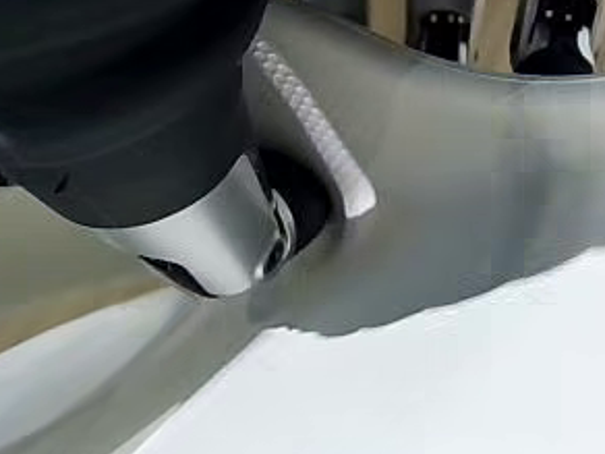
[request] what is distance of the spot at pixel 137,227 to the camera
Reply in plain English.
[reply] Looking through the camera, the spot at pixel 137,227 is about 8.8 centimeters away.
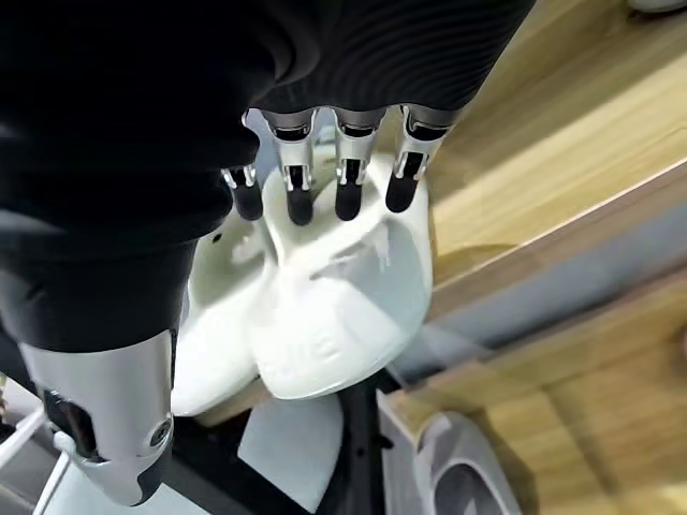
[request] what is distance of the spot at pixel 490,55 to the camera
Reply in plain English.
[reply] Looking through the camera, the spot at pixel 490,55 is about 7.2 centimeters away.
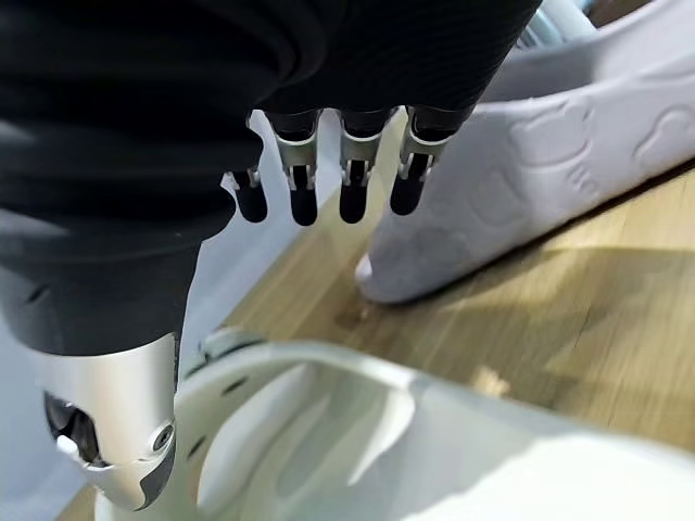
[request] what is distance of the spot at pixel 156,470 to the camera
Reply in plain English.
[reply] Looking through the camera, the spot at pixel 156,470 is about 8.1 centimeters away.
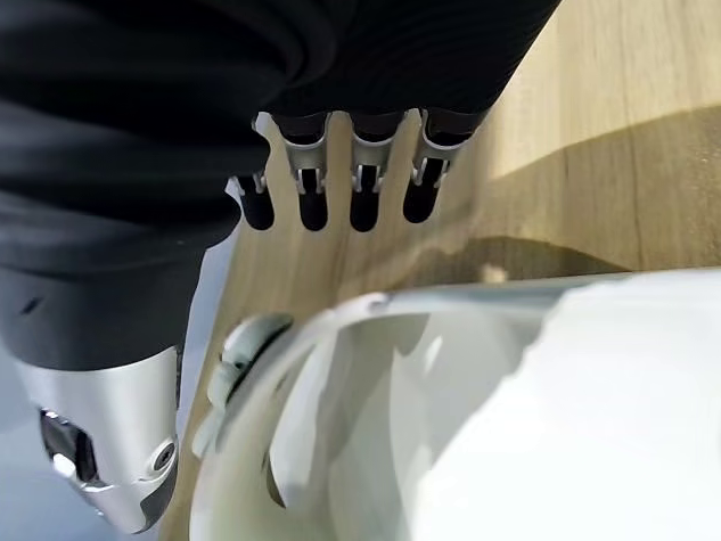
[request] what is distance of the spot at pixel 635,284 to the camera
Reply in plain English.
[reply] Looking through the camera, the spot at pixel 635,284 is about 10.8 centimeters away.
